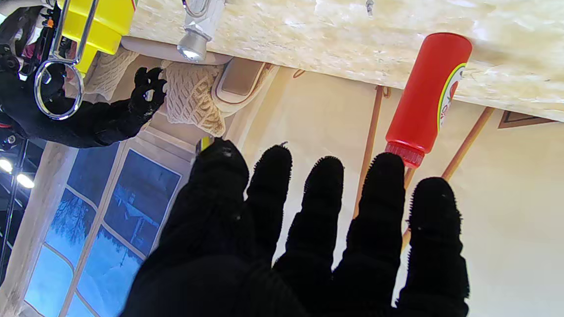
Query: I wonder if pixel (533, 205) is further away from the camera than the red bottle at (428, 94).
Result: yes
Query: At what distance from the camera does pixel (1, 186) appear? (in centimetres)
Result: around 268.8 cm
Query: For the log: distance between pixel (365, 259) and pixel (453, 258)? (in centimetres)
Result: around 3.3 cm
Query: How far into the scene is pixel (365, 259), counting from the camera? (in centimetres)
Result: around 10.6 cm
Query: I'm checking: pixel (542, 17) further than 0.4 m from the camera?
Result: no
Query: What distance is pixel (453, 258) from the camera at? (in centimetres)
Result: around 10.2 cm
